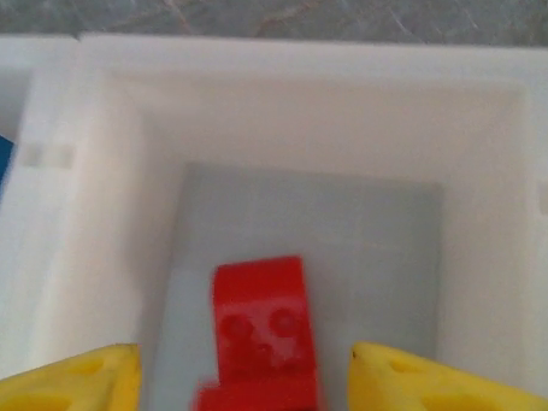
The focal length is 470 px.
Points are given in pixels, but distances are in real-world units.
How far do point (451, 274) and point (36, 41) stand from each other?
148mm

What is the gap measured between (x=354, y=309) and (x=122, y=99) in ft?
0.352

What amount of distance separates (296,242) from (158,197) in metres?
0.055

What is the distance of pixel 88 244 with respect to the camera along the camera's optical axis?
118mm

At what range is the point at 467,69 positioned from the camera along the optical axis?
0.108m

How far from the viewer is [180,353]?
175mm

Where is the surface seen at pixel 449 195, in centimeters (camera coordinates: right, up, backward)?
(6.1, 0.3, -16.7)

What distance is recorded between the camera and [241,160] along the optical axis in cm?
17.9

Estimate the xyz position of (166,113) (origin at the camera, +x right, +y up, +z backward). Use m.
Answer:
(-0.032, 0.027, -0.136)

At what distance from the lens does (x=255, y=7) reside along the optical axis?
210mm

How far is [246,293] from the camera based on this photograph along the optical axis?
0.456ft

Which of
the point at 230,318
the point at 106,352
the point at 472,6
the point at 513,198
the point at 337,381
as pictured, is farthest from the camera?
the point at 472,6

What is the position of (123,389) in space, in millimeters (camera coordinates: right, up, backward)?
(-26, -32, -80)

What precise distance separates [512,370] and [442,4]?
15.7cm

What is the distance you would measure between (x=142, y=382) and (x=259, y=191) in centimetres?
8.3

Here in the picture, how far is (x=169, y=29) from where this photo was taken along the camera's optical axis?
21.2 centimetres

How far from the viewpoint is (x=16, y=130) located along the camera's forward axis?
157mm

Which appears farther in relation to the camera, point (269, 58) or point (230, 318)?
point (230, 318)

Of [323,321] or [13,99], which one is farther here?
[323,321]

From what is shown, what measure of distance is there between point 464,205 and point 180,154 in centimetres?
10.0

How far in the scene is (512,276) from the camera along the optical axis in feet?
0.344

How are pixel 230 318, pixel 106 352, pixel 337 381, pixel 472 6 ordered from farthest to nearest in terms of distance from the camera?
pixel 472 6 > pixel 337 381 > pixel 230 318 > pixel 106 352

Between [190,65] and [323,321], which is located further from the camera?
[323,321]
